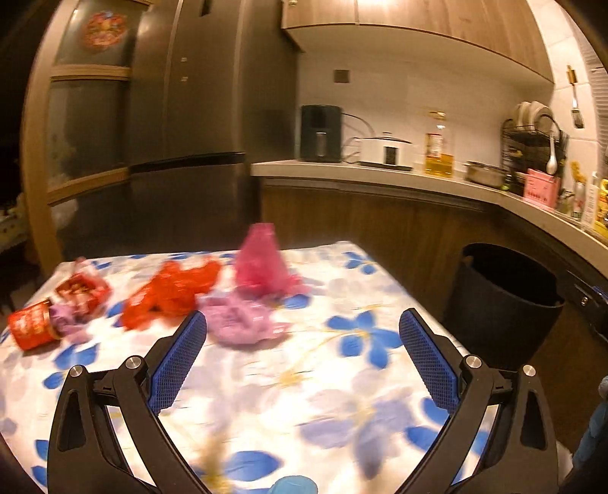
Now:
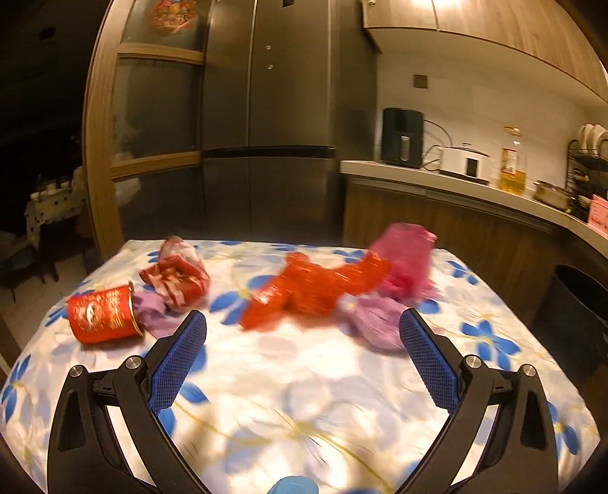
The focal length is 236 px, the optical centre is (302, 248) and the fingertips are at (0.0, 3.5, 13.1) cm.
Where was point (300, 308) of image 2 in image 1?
[162, 309]
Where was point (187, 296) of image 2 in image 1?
[89, 306]
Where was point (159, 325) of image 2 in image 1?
[70, 331]
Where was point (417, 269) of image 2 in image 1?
[269, 267]
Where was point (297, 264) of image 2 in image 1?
[163, 271]
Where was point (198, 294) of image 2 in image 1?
[97, 303]
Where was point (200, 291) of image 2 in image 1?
[98, 301]
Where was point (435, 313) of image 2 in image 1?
[300, 307]
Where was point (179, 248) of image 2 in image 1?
[81, 267]
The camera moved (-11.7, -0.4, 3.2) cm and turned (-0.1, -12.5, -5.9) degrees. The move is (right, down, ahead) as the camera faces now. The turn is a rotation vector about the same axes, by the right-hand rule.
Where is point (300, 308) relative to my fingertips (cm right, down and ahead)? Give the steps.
In image 1: (162, 309)
Lens distortion: too large to triangulate
Depth ≈ 24.3 cm
Right of the camera = (x − centre x) × depth / focal length = (300 − 302) × 24.3 / 236 = -0.2 cm
Down from the camera = (y − centre y) × depth / focal length = (308 − 248) × 24.3 / 236 = 6.2 cm
From the fingertips = (right, down, depth) − fingertips = (-0.2, 6.2, 24.3) − (0.0, 3.5, 13.1) = (-0.2, 2.7, 11.2) cm
If I closed now, would that point be between the fingertips? no
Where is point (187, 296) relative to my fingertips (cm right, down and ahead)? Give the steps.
In image 1: (89, 306)
Lens distortion: too large to triangulate
Depth ≈ 24.6 cm
Right of the camera ≈ -13.4 cm
Down from the camera ≈ 5.6 cm
From the fingertips = (right, down, depth) − fingertips = (-13.4, 5.6, 24.6) − (0.0, 3.5, 13.1) = (-13.4, 2.1, 11.5) cm
If I closed now, would that point be between the fingertips? no
